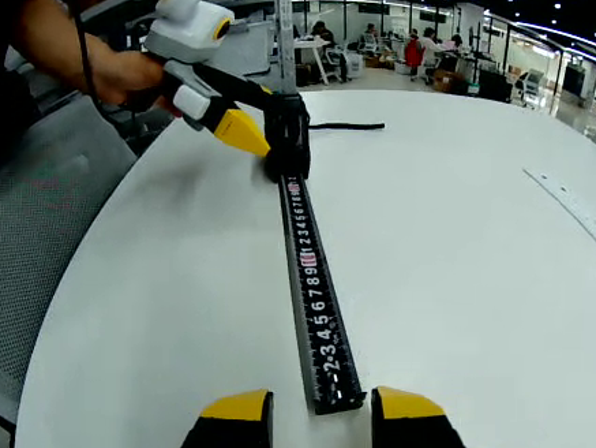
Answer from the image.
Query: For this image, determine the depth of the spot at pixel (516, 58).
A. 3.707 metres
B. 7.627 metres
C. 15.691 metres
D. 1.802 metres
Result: A
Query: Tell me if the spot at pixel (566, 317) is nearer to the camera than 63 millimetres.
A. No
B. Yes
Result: A
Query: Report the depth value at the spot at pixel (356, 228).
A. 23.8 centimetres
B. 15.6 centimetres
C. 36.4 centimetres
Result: A
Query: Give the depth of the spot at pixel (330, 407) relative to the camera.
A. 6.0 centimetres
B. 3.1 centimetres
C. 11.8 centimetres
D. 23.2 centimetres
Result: C
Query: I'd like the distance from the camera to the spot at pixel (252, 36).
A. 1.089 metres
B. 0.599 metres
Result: A
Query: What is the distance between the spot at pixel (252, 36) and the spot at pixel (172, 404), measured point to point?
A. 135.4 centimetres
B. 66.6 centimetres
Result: A
